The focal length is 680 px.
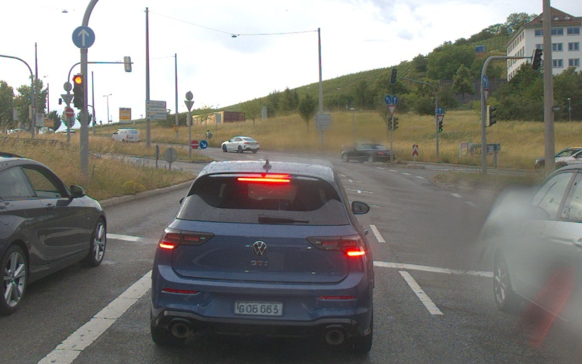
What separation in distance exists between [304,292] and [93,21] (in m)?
14.8

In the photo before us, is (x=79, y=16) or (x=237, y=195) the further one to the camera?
(x=79, y=16)

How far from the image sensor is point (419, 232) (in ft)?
46.9

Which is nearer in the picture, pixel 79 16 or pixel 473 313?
pixel 473 313

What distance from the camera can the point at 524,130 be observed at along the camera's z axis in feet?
241

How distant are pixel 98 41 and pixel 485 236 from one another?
1084cm

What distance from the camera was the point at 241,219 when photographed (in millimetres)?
4893

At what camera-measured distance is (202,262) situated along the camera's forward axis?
16.0 feet

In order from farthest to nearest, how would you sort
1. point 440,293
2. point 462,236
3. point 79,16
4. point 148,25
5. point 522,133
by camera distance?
point 522,133 > point 148,25 > point 79,16 > point 462,236 > point 440,293

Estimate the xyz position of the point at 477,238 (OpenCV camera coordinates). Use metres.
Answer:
(3.71, 1.06, 13.84)

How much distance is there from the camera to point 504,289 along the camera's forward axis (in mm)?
7440

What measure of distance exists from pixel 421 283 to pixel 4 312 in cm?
483

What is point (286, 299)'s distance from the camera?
482 centimetres

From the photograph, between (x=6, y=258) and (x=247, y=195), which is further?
(x=6, y=258)

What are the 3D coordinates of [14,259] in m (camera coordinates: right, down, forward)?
(-2.59, 0.68, 6.36)

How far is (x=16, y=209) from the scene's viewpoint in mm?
6452

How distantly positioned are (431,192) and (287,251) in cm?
2132

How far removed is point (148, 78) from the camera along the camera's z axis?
190 feet

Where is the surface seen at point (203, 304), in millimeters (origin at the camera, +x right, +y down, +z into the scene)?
(-599, 799, 4714)

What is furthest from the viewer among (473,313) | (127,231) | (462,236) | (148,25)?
(148,25)

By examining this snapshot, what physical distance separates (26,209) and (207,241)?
9.00ft

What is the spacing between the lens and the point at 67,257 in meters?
7.84

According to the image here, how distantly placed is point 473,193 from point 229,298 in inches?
863
